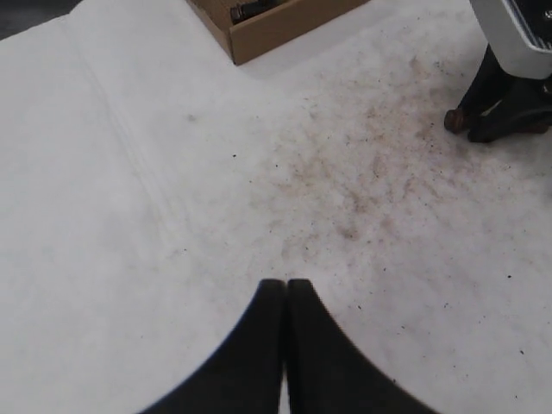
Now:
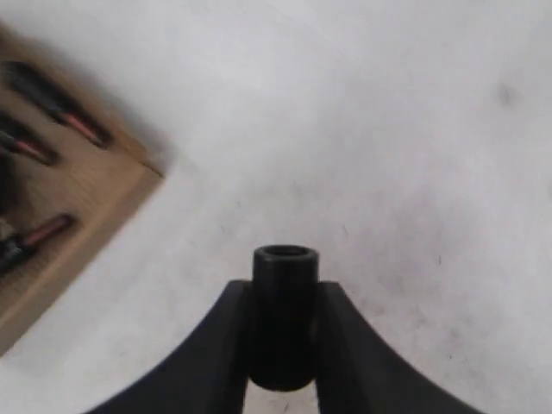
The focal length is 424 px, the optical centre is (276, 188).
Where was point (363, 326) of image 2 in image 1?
on the gripper
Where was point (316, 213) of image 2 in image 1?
[459, 26]
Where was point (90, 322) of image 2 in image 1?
[281, 60]
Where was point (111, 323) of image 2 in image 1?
[296, 63]
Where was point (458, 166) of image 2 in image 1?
out of view
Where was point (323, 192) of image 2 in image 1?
[467, 16]
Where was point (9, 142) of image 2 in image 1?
out of view
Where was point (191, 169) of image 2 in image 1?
out of view
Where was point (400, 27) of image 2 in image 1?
out of view
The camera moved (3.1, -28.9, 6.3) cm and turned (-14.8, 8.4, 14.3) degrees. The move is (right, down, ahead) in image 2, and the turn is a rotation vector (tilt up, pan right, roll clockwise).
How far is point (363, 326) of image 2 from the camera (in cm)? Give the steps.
Same point in image 1: it moves with the camera, so can't triangulate
Depth ≈ 9.0 cm
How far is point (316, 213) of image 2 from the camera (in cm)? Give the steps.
Same point in image 1: (459, 26)
Lens distortion: small
With the camera's turn undone = (459, 26) rotated by (14.8, -8.4, -14.3) degrees = (348, -144)
Parallax in y = -144 − 213 = -357 px
Pixels from centre = -144 − 188 = -332 px
Depth = (focal length × move down − pixels from centre × move ahead) / parallax = (424 × (-28.9) − (-332) × 6.3) / (-357) = (-12253.6 − (-2091.6)) / (-357) = -10162 / (-357) = 28.5 cm
